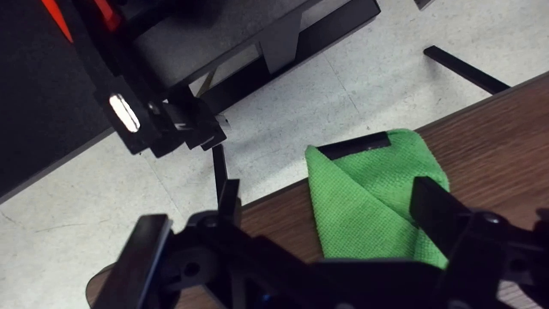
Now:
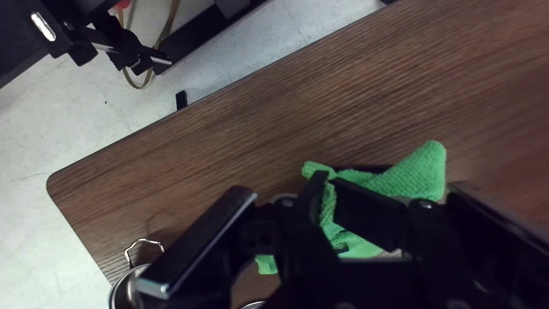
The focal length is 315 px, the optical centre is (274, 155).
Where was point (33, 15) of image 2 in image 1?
[113, 98]
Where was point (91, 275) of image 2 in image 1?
out of view
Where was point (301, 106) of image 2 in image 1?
hidden
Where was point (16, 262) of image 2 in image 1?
out of view
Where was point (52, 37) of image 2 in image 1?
[134, 127]
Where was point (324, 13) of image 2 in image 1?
[369, 69]
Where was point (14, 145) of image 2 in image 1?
[44, 195]
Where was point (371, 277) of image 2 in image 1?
on the gripper
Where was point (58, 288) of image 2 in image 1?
out of view
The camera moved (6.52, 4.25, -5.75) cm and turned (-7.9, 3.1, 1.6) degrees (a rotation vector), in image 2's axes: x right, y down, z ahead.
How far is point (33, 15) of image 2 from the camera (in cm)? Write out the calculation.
Same point in image 1: (113, 98)
Lens distortion: small
Without the rotation = (113, 98) rotated by (7.9, -3.1, -1.6) degrees = (82, 54)
Parallax in x = 82 - 33 = 49 px
Pixels from centre = 82 - 274 = -192 px
Depth = (focal length · move right - pixels from centre · move ahead) / parallax = (315 · 6.52 - (-192) · (-5.75)) / 49 = (2053.8 - 1104) / 49 = 949.8 / 49 = 19.4 cm
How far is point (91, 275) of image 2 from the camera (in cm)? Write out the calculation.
Same point in image 1: out of view, so can't triangulate
Depth ≈ 108.4 cm
